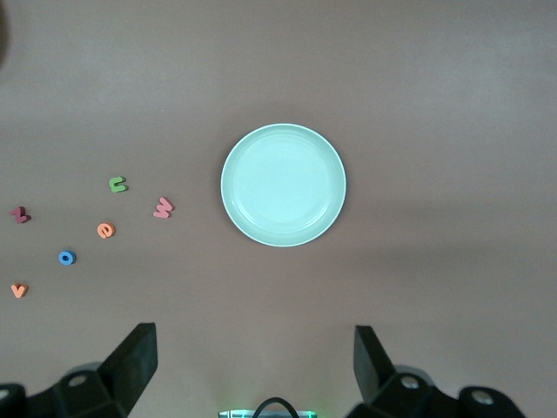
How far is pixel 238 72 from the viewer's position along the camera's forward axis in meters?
0.519

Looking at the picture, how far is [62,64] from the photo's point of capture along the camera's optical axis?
0.517 metres

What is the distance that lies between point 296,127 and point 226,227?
0.204m

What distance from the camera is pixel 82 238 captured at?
584 millimetres

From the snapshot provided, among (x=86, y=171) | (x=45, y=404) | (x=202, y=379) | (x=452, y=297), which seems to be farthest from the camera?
(x=202, y=379)

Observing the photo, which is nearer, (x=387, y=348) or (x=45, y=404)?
(x=45, y=404)

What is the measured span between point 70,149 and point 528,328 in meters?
0.868

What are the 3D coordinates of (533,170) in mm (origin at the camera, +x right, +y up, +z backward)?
(418, 66, -551)

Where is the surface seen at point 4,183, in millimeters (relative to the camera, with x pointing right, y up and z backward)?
(-465, 46, -562)

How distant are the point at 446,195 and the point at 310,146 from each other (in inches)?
9.65

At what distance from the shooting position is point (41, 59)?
0.516m

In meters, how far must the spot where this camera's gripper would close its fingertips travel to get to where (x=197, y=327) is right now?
0.508

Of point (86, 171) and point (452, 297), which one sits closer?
point (86, 171)

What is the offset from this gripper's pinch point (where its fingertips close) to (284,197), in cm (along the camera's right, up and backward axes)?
(1.7, 8.2, -39.8)

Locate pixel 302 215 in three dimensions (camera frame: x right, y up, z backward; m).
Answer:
(0.037, -0.009, -0.568)

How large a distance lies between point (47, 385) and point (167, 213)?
0.439m

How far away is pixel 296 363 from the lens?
641 mm

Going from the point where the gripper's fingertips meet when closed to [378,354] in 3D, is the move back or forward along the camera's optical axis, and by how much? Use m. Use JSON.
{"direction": "back", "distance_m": 0.043}

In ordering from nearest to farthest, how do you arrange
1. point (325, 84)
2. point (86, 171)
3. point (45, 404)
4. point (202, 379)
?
point (45, 404)
point (325, 84)
point (86, 171)
point (202, 379)

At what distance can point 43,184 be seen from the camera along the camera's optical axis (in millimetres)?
562

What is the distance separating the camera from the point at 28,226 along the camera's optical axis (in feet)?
1.902

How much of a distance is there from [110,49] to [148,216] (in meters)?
0.267

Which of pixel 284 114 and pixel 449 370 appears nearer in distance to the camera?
pixel 284 114

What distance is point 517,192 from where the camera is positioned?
560mm

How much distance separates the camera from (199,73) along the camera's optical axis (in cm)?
51.9

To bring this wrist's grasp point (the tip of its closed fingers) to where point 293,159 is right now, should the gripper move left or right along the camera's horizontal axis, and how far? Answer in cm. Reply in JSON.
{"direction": "right", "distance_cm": 3.2}

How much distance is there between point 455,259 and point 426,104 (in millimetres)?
272
